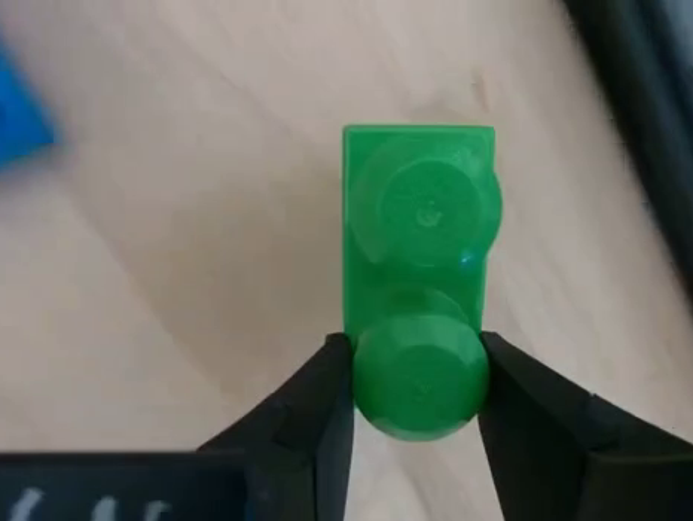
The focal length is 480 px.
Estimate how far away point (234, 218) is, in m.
0.138
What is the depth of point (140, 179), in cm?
13.1
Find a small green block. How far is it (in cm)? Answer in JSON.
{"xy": [418, 268], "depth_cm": 9.7}
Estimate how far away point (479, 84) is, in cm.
15.0
